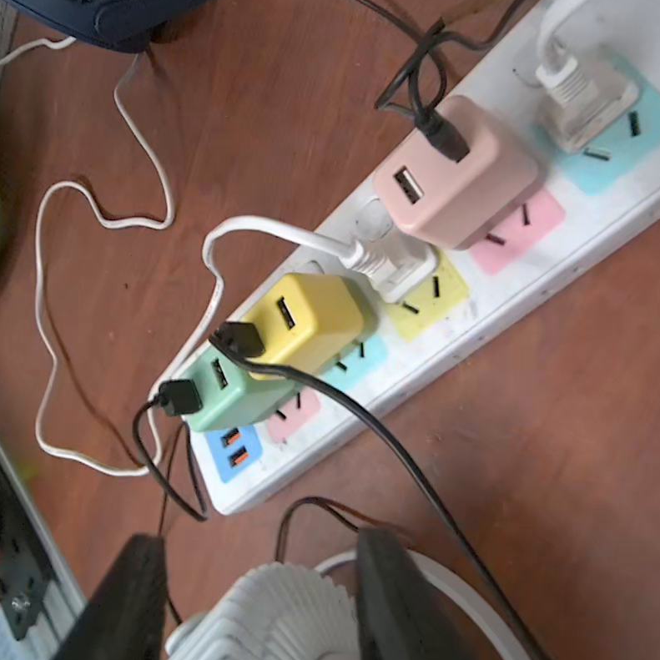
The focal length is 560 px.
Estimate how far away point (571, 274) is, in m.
0.207
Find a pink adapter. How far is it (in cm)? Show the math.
Pixel: (445, 199)
Endpoints: (410, 134), (497, 221)
Size in the image = sqrt((497 - 410)^2 + (221 - 134)^2) = 123 px
True size ≈ 4.3 cm
Depth = focal length * true size / size in the image = 560 * 4.3 / 123 = 19.6 cm
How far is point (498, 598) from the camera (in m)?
0.226
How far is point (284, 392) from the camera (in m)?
0.256
